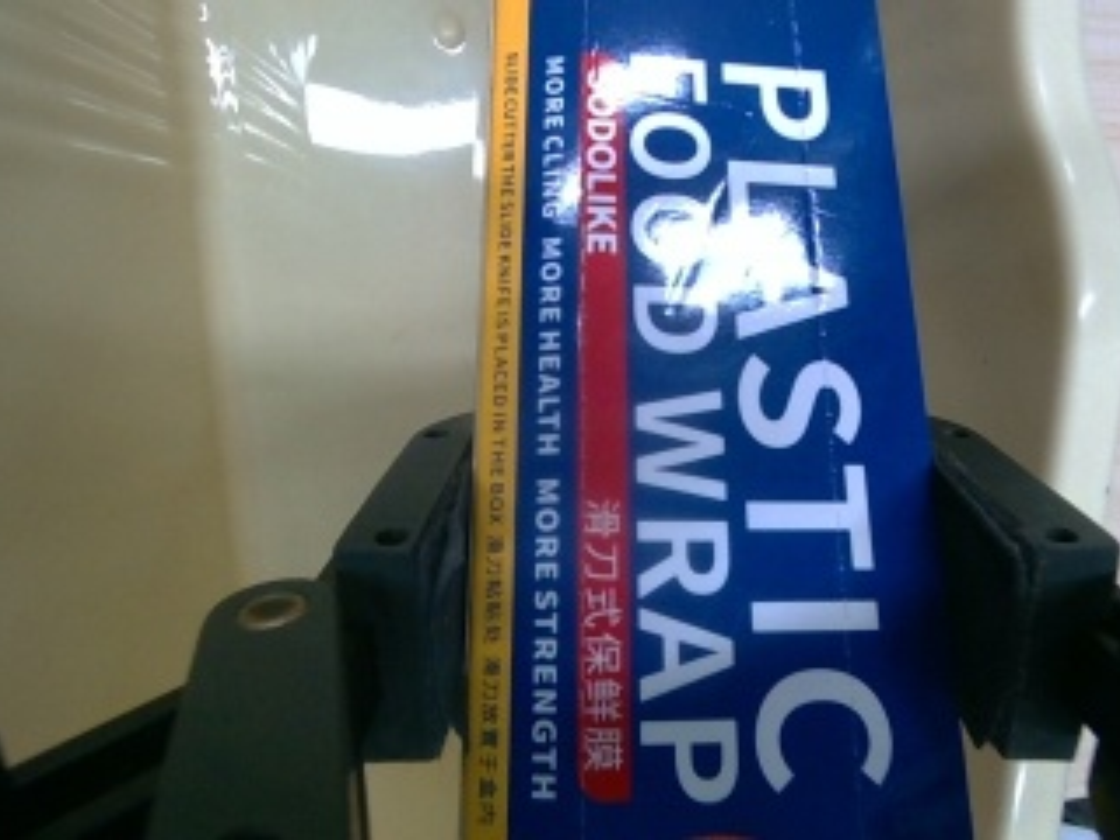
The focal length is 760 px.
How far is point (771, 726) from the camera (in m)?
0.078
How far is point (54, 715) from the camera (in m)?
0.131
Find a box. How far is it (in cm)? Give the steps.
Position in the image: (708, 670)
Opposite edges: (481, 419), (922, 419)
Size in the image = 922 - 481 = 441 px
True size ≈ 5.0 cm
Distance = focal length · true size / size in the image = 760 · 5.0 / 441 = 8.6 cm
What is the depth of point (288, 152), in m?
0.203
